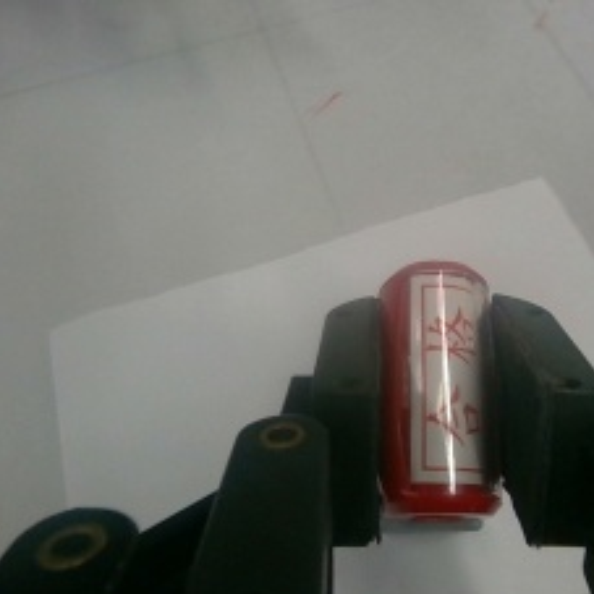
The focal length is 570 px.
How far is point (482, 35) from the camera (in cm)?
19.4
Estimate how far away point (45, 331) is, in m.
0.15
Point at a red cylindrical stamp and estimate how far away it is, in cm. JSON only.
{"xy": [440, 477], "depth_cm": 8.6}
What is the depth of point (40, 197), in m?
0.17
